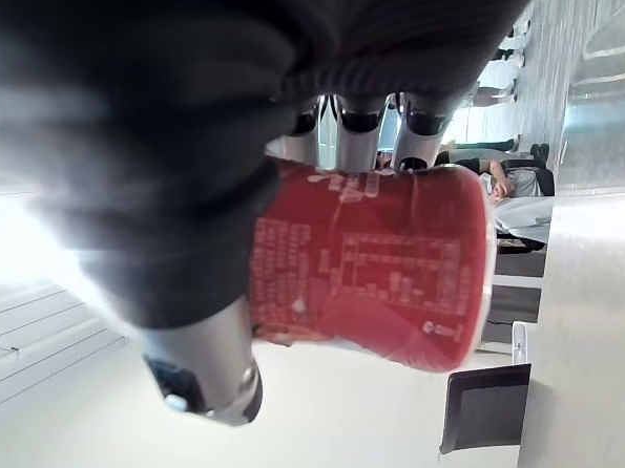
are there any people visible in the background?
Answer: Yes, there are people in the background on the right side of the image.
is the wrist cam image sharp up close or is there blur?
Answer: There's noticeable blur on the nearby gripper and the item it's holding.
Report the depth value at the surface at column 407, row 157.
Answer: The depth is 135 millimeters.
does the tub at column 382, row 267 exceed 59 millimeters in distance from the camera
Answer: Yes
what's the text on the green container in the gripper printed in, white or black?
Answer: The container is red, not green, and its printing is a pale, whitish colour.
